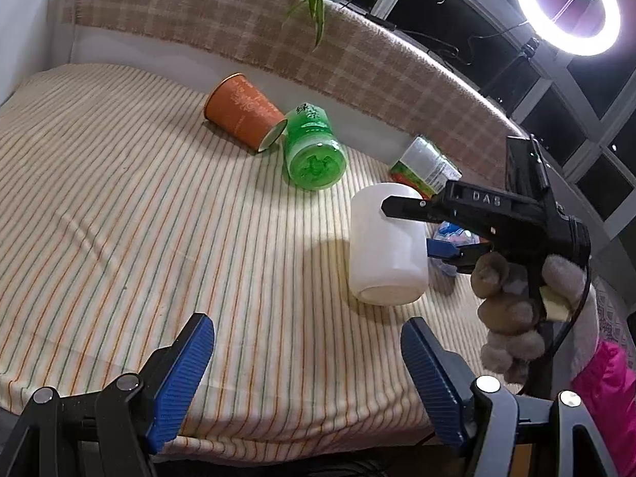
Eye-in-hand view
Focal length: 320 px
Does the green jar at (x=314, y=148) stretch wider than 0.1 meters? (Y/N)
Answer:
N
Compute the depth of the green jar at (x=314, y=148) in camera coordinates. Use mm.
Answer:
323
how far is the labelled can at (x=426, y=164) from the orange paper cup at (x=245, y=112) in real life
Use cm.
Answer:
28.0
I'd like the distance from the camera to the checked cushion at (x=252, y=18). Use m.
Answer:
0.348
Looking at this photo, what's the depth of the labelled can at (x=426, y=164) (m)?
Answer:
0.448
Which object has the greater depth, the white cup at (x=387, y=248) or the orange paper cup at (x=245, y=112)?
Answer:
orange paper cup
